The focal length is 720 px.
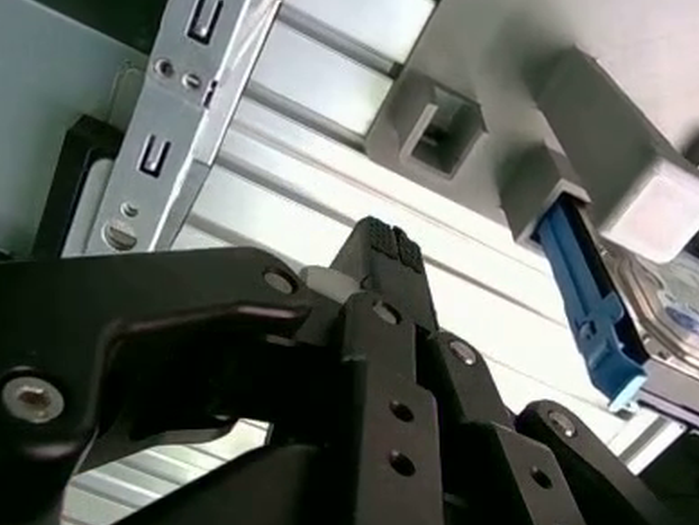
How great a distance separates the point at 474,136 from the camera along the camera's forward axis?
317 millimetres

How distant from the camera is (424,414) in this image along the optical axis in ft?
0.318

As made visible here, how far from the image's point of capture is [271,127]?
36.3 centimetres

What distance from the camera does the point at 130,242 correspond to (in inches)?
7.88

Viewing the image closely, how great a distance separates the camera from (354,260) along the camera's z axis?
0.500ft

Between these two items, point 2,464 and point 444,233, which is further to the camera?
point 444,233

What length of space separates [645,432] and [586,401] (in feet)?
0.161

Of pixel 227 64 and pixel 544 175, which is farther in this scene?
pixel 544 175

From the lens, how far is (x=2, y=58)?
0.189 m

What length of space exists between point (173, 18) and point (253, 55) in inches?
6.76

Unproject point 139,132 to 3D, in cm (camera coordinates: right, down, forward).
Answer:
(-5.3, -3.3, 18.2)

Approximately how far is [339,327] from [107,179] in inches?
3.98

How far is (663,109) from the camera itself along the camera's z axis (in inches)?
13.53

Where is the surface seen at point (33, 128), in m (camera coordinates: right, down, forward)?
(-0.087, -0.037, 0.198)

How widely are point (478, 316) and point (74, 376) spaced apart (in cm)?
35.4

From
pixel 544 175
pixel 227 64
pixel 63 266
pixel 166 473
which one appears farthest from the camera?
pixel 166 473

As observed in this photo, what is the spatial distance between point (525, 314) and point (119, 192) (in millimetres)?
279

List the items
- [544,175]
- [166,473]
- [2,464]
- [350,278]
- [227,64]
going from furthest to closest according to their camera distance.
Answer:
1. [166,473]
2. [544,175]
3. [227,64]
4. [350,278]
5. [2,464]

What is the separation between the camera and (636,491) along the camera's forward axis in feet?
0.353

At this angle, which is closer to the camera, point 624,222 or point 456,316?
point 624,222

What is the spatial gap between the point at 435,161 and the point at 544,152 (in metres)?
0.059

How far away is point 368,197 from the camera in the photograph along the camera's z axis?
0.380 m

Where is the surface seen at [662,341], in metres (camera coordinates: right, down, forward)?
(0.107, 0.027, 0.243)
